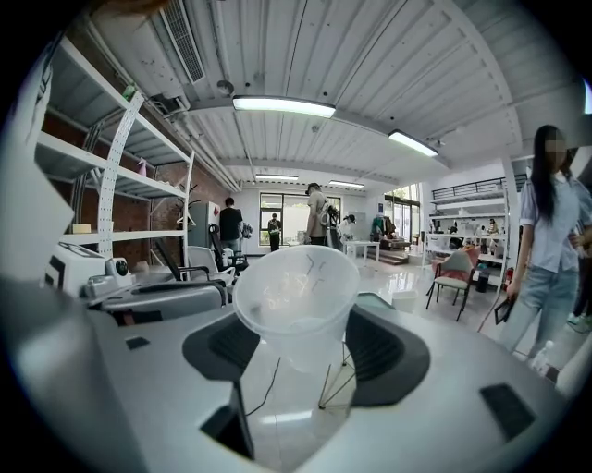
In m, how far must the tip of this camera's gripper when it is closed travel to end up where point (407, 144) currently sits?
2.898

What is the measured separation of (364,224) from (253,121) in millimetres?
5120

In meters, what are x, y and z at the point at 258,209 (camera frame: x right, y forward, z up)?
(-1.558, 4.965, 0.940)

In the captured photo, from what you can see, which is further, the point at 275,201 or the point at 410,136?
the point at 275,201

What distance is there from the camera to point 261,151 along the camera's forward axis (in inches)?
116.60

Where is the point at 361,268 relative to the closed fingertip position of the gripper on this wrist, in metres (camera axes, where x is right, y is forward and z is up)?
(1.751, 3.663, -0.924)

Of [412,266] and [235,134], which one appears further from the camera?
[412,266]

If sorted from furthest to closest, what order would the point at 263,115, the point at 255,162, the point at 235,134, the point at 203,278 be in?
the point at 255,162
the point at 235,134
the point at 263,115
the point at 203,278

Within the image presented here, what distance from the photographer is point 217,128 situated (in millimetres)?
2002

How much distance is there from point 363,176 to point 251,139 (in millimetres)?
3256

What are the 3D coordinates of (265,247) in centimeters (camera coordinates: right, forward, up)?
(-130.5, 510.7, -47.1)

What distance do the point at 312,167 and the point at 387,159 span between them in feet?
6.505

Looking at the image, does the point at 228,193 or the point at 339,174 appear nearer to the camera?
the point at 339,174

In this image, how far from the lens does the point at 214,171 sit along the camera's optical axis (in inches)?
118.72

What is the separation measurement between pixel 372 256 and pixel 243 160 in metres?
5.421

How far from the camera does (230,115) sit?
174.0 centimetres

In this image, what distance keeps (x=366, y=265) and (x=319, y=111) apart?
4050 millimetres

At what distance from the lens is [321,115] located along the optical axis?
142.6 cm

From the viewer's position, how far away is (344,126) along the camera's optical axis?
80.01 inches

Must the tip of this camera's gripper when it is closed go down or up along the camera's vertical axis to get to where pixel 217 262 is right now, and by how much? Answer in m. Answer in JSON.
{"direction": "down", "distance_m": 0.401}

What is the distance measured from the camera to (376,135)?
2143 mm

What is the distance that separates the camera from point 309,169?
11.674ft

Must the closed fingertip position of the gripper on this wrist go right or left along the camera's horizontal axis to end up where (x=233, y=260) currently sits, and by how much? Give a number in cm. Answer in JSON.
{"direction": "left", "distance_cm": 103.6}

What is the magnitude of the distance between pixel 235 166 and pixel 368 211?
16.695 ft

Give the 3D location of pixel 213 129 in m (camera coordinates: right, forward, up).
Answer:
(-1.650, 1.995, 1.981)

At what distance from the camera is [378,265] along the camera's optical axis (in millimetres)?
3942

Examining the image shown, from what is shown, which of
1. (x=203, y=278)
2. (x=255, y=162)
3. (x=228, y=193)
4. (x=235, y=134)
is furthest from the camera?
(x=228, y=193)
